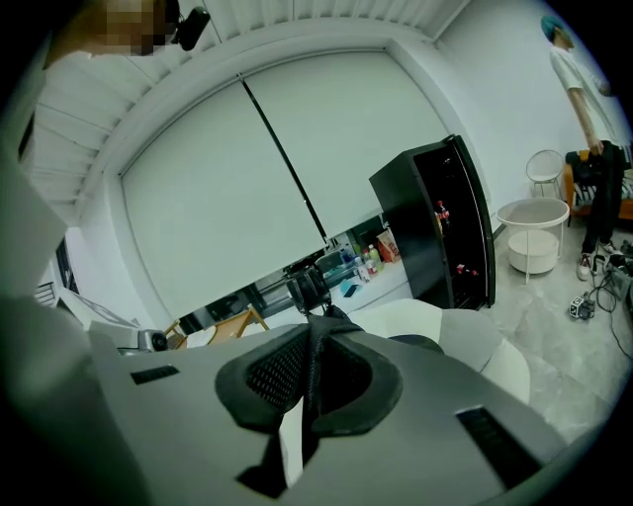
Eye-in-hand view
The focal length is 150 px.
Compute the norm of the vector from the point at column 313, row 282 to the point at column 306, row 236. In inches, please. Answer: 12.8 inches
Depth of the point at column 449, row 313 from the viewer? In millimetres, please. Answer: 436 millimetres
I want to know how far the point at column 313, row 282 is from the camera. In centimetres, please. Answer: 100.3 centimetres
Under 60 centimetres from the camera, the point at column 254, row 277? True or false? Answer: false
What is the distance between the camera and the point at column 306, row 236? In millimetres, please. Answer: 1072 millimetres
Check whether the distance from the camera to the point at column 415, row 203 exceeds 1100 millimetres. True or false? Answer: false
